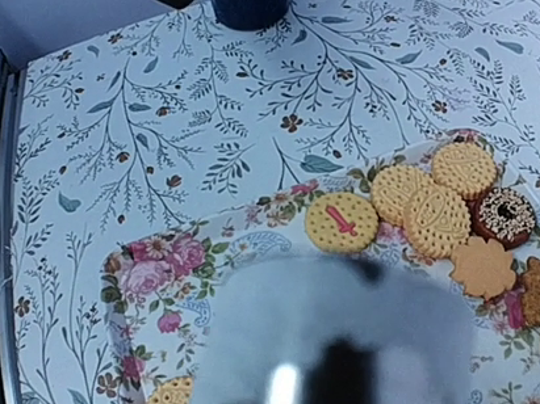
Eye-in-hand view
Operator: Of right or left, which half of the picture contains the brown cookie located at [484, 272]? Format: JSON
Robot: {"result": "right"}
Operator: If the goal is to get the brown cookie nearer the photo's vertical midline, should I tap its right or left side? Format: JSON
Robot: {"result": "right"}
